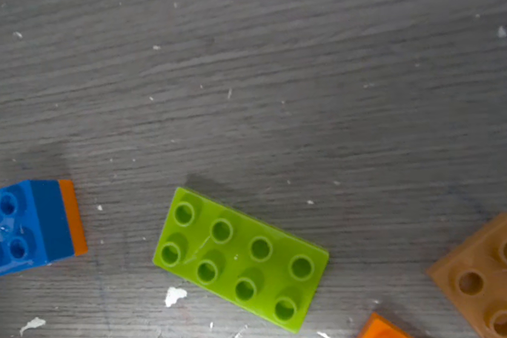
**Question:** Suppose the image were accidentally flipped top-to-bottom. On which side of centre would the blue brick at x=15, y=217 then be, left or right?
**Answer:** left

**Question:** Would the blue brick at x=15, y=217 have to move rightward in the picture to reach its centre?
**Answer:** yes

